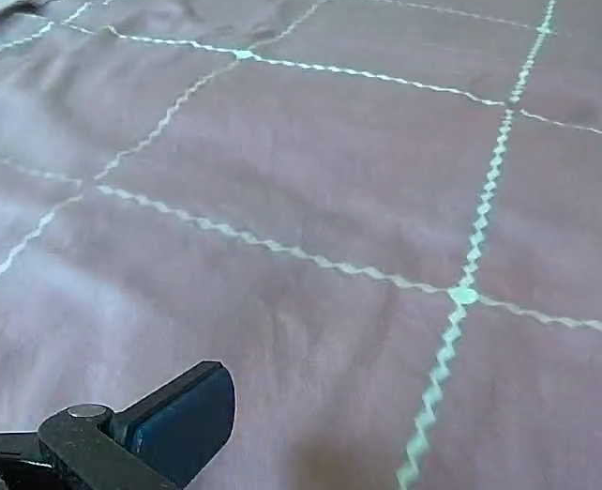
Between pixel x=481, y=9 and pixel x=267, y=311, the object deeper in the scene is pixel x=481, y=9.
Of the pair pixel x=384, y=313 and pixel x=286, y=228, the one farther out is pixel x=286, y=228.
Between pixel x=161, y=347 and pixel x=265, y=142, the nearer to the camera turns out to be pixel x=161, y=347.
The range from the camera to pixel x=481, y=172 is 29 centimetres.
